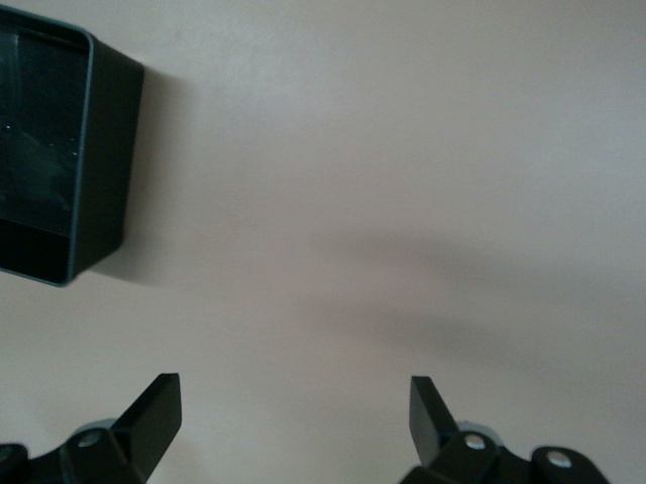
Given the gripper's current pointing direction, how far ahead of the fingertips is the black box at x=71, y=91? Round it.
30 cm
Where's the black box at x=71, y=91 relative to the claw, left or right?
left
